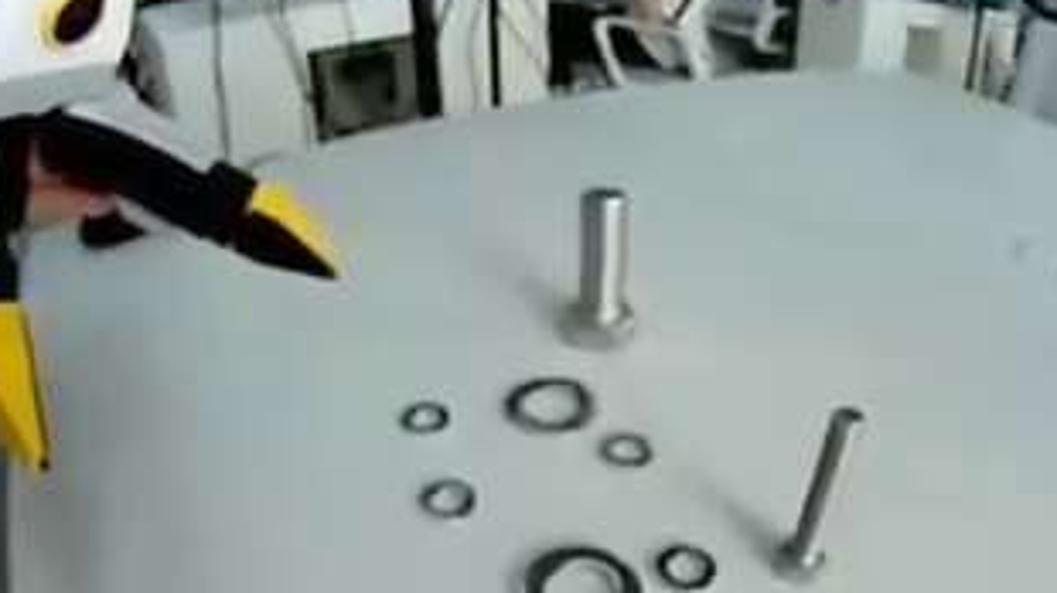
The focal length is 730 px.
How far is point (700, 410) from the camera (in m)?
0.272
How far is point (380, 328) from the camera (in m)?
0.329
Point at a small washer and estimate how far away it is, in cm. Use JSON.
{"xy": [543, 403], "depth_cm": 27.9}
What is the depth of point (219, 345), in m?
0.324
